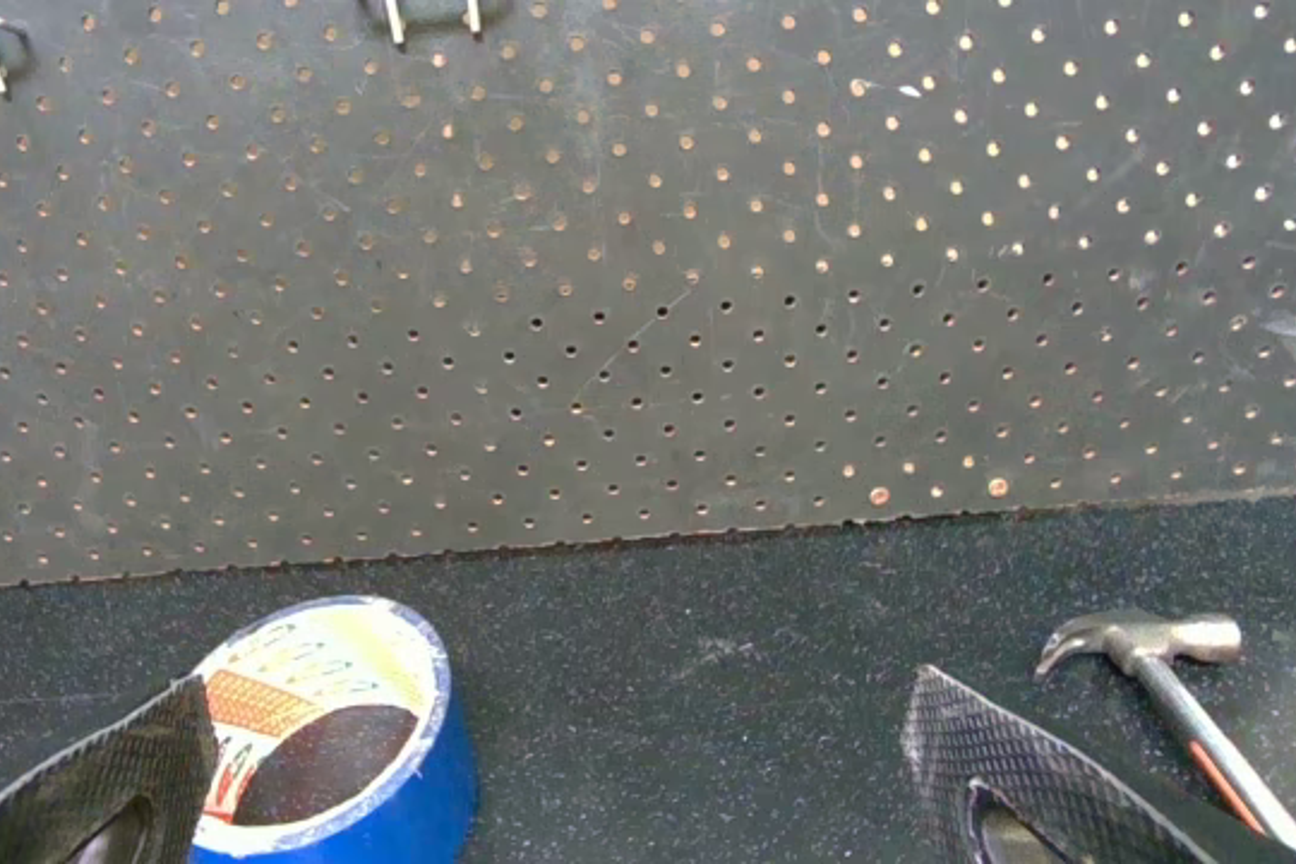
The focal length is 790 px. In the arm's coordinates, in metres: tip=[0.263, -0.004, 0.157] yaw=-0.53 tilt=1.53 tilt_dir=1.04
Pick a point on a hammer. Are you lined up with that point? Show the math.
Hammer: at (1165, 673)
Going straight down, the gripper lands: below the image
Gap right in the image: about 0.179 m
Gap up in the image: about 0.110 m
Image right, in the arm's axes = (cos(yaw), sin(yaw)) = (cos(-0.53), sin(-0.53)) = (0.863, -0.506)
Image up, in the arm's axes = (-sin(yaw), cos(yaw)) = (0.506, 0.863)
Move = gap right * image right + gap up * image up = 0.179 * (0.863, -0.506) + 0.110 * (0.506, 0.863) = (0.210, 0.004) m
New position = tip + move = (0.263, -0.004) + (0.210, 0.004) = (0.473, 0.000) m
Distance to move = sqrt(0.210^2 + 0.004^2) = 0.210 m
Lined up (within 0.02 m)? 0.210 >= 0.02, so no
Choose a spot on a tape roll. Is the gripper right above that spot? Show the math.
Tape roll: at (315, 735)
Going straight down, the gripper lands: below the image
Gap right in the image: about -0.104 m
Gap up in the image: about 0.115 m
Image right, in the arm's axes = (cos(yaw), sin(yaw)) = (cos(-0.53), sin(-0.53)) = (0.863, -0.506)
Image up, in the arm's axes = (-sin(yaw), cos(yaw)) = (0.506, 0.863)
Move = gap right * image right + gap up * image up = -0.104 * (0.863, -0.506) + 0.115 * (0.506, 0.863) = (-0.032, 0.152) m
New position = tip + move = (0.263, -0.004) + (-0.032, 0.152) = (0.231, 0.148) m
Distance to move = sqrt((-0.032)^2 + 0.152^2) = 0.155 m
Lined up (within 0.02 m)? 0.155 >= 0.02, so no
